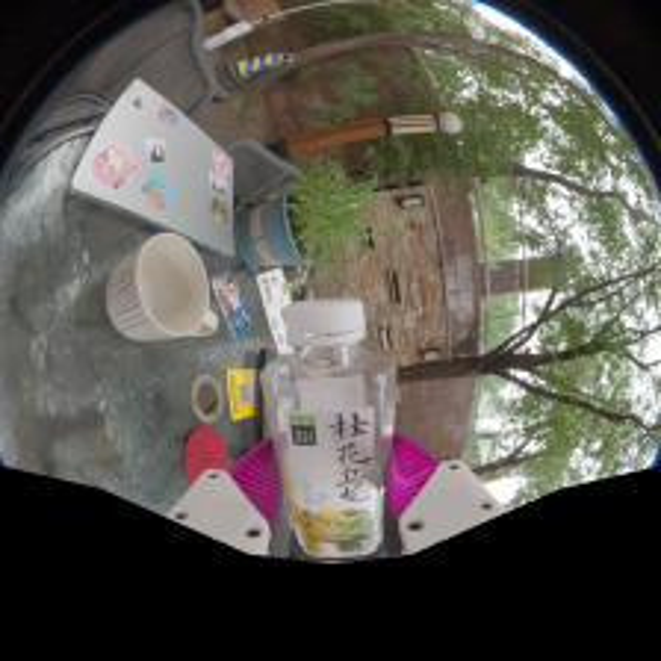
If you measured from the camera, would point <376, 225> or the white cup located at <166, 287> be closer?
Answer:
It looks like the white cup located at <166, 287> is nearer.
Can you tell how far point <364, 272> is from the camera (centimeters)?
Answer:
320.1 centimeters, roughly.
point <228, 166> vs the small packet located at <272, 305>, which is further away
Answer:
That would be the small packet located at <272, 305>.
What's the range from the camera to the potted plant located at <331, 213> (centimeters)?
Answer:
Close to 42.1 centimeters.
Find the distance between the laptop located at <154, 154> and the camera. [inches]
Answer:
The depth is 7.9 inches.
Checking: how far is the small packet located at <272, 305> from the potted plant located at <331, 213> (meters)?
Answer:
My estimate is 0.249 meters.
